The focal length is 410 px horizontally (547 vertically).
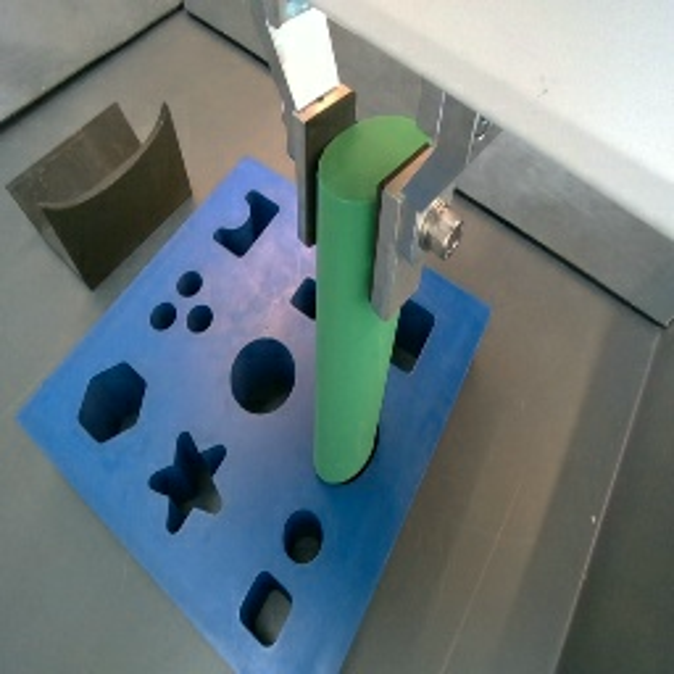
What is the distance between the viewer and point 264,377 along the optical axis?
0.312m

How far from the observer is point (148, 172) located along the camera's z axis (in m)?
0.364

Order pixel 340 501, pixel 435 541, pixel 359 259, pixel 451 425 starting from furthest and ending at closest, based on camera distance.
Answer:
pixel 451 425, pixel 435 541, pixel 340 501, pixel 359 259

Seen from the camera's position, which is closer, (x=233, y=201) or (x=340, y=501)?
(x=340, y=501)

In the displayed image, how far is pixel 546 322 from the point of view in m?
0.346

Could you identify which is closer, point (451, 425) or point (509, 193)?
point (451, 425)

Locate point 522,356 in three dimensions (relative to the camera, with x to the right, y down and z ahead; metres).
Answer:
(0.157, 0.010, 0.333)

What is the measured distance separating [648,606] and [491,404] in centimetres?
12.9

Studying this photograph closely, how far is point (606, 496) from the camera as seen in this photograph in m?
0.287

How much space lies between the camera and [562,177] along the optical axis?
14.43 inches

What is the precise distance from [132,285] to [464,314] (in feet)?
0.793

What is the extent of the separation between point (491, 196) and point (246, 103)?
283 millimetres

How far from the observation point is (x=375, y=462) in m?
0.248

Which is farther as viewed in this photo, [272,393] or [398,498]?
[272,393]

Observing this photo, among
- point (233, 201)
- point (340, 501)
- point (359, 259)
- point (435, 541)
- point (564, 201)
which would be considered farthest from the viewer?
point (564, 201)

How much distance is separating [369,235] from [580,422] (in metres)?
0.264

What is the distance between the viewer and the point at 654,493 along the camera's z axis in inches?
10.01

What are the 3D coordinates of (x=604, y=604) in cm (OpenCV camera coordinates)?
(16.3, 11.8, 24.2)

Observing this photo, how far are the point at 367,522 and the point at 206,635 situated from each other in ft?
0.311

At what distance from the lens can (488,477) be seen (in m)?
0.293

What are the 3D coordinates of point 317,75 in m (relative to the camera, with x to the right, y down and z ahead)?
(-0.004, -0.062, 0.127)

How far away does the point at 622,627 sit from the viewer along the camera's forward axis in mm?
224

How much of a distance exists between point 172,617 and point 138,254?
243 mm
